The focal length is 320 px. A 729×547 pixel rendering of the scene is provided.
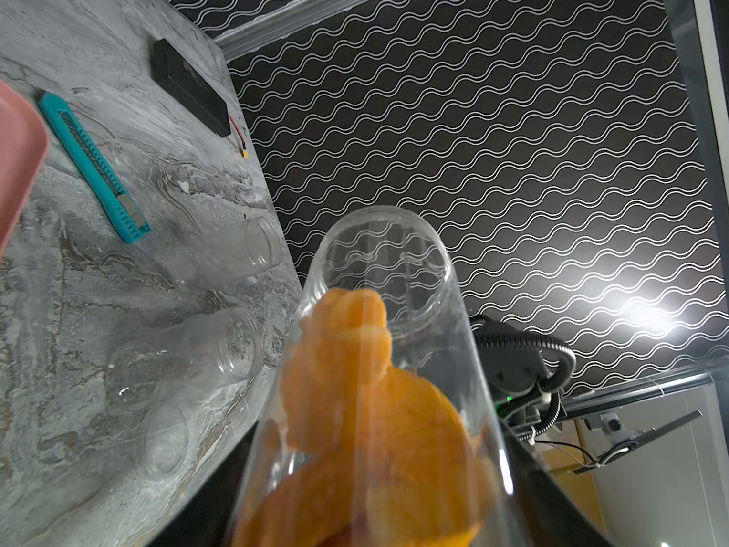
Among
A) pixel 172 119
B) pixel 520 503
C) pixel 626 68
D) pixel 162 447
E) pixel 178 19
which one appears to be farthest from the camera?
pixel 626 68

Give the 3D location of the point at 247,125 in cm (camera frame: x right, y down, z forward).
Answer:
(-28.6, -34.2, 78.7)

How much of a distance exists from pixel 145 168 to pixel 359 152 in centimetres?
45.8

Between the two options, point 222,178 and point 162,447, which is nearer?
point 162,447

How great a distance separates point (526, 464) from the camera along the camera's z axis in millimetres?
73

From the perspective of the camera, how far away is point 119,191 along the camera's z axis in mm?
347

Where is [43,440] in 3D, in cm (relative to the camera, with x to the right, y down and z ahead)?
(-22.9, 11.2, 24.8)

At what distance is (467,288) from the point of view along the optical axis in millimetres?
763

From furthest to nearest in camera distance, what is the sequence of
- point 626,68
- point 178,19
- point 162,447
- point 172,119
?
point 626,68 → point 178,19 → point 172,119 → point 162,447

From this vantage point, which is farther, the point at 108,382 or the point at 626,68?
the point at 626,68

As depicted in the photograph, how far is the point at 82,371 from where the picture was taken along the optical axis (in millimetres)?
283

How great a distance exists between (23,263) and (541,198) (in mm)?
813

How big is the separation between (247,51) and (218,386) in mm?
715

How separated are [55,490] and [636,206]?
96.7 cm

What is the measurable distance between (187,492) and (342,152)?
64.5cm

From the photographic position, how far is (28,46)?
303 mm

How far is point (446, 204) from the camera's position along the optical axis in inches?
29.09

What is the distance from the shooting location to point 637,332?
716mm

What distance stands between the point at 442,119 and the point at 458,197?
17.1 cm

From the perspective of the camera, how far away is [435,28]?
68.2cm

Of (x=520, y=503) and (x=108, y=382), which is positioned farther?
(x=108, y=382)

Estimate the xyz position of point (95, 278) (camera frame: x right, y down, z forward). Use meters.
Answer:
(-0.250, 0.004, 0.312)

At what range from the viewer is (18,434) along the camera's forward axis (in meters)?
0.236
